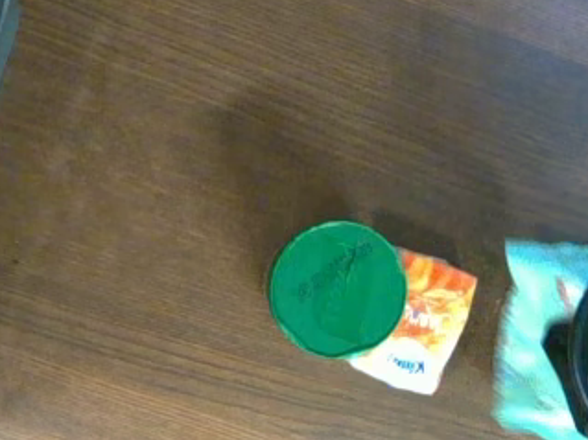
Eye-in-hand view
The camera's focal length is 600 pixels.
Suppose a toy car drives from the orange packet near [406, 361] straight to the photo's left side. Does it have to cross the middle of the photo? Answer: Yes.
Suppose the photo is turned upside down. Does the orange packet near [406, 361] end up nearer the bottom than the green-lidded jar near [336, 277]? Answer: No.
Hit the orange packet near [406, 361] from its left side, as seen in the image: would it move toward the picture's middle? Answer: No.
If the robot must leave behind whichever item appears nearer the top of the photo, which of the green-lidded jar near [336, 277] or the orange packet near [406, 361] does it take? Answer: The orange packet.
